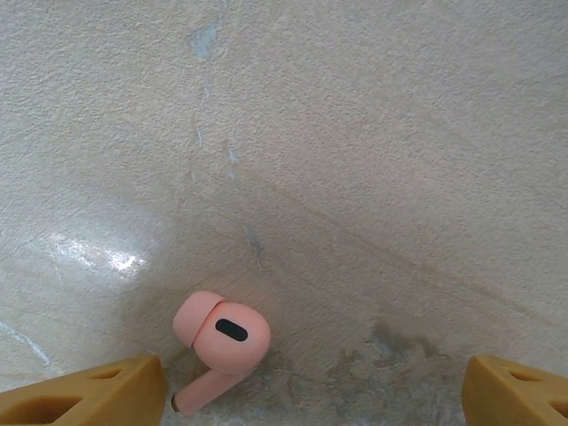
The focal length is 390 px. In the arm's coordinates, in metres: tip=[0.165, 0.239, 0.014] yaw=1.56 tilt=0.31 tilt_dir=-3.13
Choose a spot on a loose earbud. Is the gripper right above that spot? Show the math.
Loose earbud: at (219, 345)
Where the gripper would land: (318, 376)
Gap right in the picture ≈ -0.021 m
Gap up in the picture ≈ 0.013 m
Picture right, in the arm's axes = (cos(yaw), sin(yaw)) = (cos(1.56), sin(1.56)) = (0.011, 1.000)
Picture up, in the arm's axes = (-sin(yaw), cos(yaw)) = (-1.000, 0.011)
Move = gap right × picture right + gap up × picture up = -0.021 × (0.011, 1.000) + 0.013 × (-1.000, 0.011) = (-0.013, -0.021) m
Goal = tip + move = (0.165, 0.239) + (-0.013, -0.021) = (0.152, 0.218) m
Length of the move = √((-0.013)² + (-0.021)²) = 0.025 m
Lined up (within 0.02 m)? 0.025 ≥ 0.02, so no
